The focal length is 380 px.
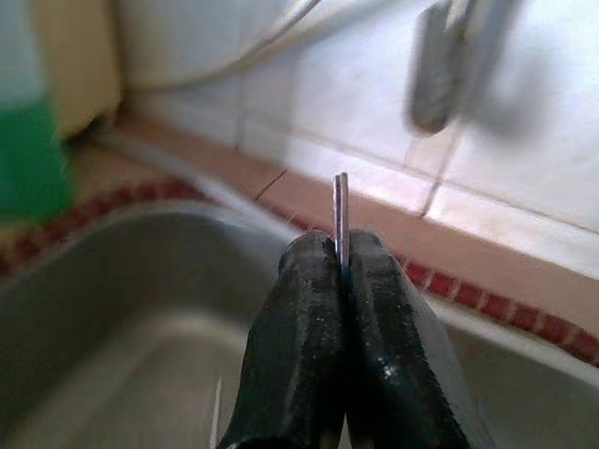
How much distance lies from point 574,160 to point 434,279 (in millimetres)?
128

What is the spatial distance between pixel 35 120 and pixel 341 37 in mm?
214

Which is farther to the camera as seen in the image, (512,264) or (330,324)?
(512,264)

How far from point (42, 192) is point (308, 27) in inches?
8.83

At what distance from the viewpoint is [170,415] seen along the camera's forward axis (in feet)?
1.053

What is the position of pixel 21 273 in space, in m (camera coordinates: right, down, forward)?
(-0.182, 0.037, 0.249)

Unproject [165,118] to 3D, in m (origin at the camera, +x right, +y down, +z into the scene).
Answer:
(-0.135, -0.103, 0.387)

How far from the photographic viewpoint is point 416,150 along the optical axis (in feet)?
0.996

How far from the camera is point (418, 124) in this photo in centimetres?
22.2

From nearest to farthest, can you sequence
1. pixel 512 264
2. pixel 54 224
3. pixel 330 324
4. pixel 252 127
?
pixel 330 324 → pixel 54 224 → pixel 512 264 → pixel 252 127

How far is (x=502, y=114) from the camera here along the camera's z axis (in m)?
0.265

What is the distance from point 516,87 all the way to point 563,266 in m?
0.153

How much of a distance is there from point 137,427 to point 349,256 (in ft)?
1.046

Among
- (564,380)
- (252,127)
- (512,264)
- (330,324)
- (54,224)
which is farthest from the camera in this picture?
(252,127)

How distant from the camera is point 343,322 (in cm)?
6.3

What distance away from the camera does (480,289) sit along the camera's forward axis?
0.896 feet

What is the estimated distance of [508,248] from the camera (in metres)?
0.313

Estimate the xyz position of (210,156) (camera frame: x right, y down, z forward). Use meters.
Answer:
(-0.082, -0.058, 0.358)

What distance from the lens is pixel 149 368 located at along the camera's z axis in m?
0.347

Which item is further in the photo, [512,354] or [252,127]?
[252,127]

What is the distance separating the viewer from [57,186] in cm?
26.7

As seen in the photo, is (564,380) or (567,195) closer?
(564,380)
